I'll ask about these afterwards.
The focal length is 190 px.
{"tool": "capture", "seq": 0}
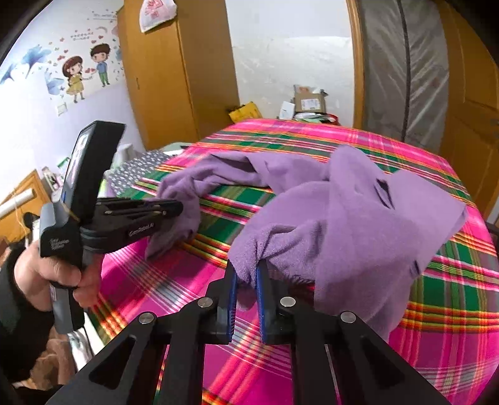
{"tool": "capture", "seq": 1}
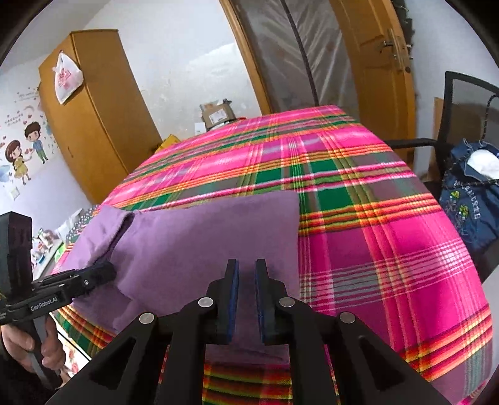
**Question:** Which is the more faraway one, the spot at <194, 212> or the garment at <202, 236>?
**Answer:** The spot at <194, 212>

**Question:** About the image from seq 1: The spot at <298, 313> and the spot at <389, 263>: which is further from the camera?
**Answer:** The spot at <389, 263>

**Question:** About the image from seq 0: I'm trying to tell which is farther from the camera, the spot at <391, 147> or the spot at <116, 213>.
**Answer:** The spot at <391, 147>

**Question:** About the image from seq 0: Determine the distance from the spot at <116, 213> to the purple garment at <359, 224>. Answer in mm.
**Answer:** About 197 millimeters

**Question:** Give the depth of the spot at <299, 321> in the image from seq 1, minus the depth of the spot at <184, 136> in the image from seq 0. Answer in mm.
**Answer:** -1216 millimeters

